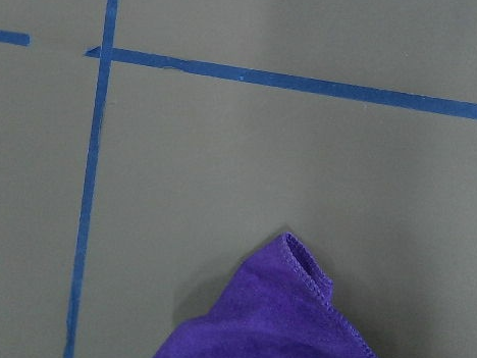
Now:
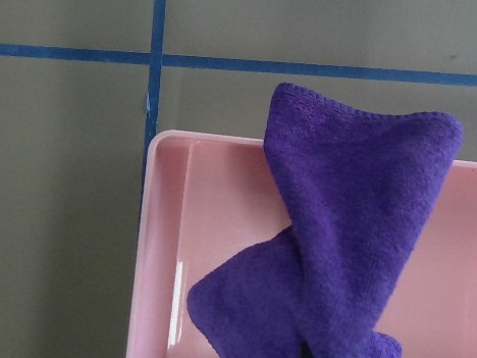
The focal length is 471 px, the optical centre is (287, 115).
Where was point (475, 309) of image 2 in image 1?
out of view
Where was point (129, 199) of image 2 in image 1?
out of view
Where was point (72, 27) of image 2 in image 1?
out of view
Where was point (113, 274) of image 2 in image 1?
out of view
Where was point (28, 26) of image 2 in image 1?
out of view
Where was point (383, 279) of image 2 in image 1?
out of view
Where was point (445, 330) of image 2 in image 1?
out of view
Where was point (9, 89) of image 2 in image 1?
out of view
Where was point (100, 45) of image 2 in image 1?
out of view
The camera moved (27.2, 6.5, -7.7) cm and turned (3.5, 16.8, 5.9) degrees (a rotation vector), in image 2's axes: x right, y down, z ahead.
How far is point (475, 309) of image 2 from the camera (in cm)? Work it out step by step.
Match in image 1: out of view, so can't triangulate
Depth by eye: about 41.6 cm
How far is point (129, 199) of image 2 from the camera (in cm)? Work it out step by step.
Match in image 1: out of view, so can't triangulate
Depth by eye: about 40.6 cm
